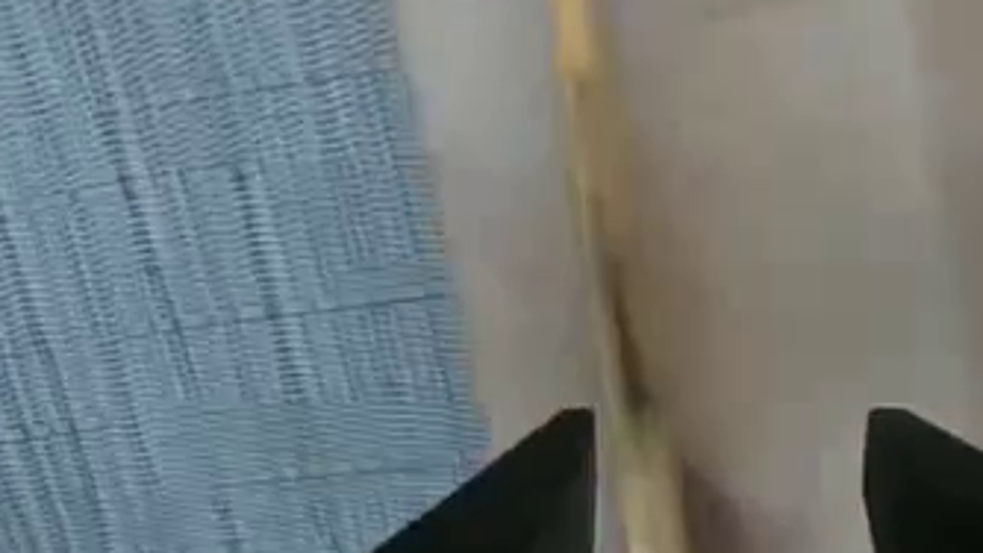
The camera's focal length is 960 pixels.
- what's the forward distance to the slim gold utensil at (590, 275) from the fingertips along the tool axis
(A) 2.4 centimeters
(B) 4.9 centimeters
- A
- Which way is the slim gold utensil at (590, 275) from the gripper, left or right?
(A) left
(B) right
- A
